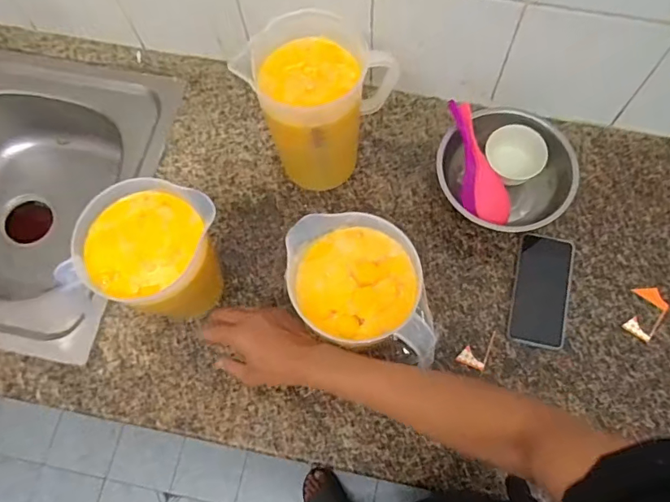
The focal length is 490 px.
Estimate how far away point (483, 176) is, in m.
0.713
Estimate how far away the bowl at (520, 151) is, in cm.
75.2
